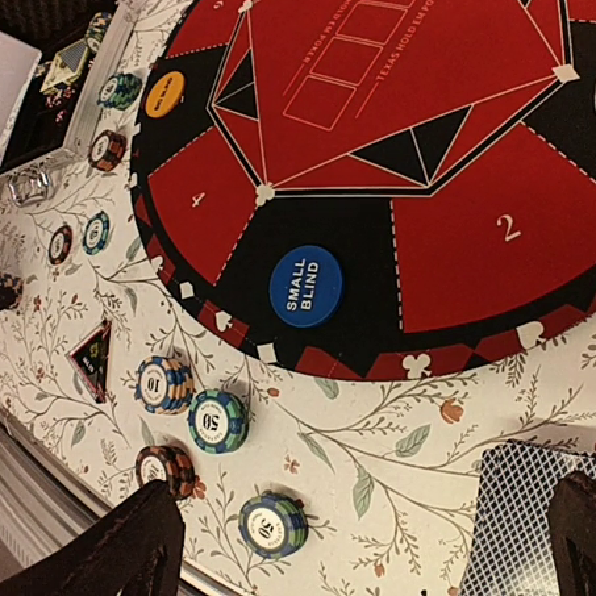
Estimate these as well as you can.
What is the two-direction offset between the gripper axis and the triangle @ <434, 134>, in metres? 0.043 metres to the right, 0.056 metres up.
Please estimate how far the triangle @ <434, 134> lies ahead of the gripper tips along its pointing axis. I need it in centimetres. Roughly 20.0 centimetres.
